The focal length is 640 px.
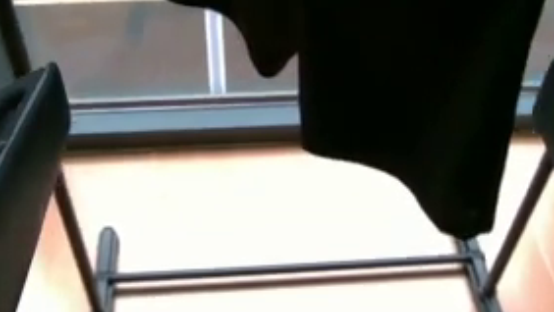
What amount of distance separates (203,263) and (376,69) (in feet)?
2.510

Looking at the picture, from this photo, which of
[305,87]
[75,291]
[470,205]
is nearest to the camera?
[470,205]

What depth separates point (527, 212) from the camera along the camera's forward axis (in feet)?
3.462

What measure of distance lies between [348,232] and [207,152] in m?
0.377

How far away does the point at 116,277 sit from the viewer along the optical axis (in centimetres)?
125.8

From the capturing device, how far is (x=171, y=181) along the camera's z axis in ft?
4.704

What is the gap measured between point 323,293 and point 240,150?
0.399 meters

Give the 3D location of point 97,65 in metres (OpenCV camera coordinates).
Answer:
(-0.406, -0.206, 1.420)

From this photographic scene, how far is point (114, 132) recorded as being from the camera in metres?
1.444

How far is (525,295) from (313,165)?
0.513m

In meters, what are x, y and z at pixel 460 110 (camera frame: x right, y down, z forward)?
(0.165, -0.042, 0.583)

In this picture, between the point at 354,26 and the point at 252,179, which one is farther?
the point at 252,179

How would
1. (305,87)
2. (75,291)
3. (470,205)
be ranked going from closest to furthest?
(470,205) < (305,87) < (75,291)

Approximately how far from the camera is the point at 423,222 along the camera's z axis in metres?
1.392

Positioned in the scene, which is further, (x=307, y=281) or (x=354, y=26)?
(x=307, y=281)

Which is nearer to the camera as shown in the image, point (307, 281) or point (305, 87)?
point (305, 87)

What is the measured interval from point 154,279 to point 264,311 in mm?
223

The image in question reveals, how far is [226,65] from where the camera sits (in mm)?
1448

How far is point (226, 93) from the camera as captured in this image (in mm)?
1512

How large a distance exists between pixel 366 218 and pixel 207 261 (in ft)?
1.152

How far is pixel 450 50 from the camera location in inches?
22.66

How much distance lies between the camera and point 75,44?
4.491 ft

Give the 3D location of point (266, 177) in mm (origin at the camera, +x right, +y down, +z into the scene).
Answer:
(-27, 45, 1450)
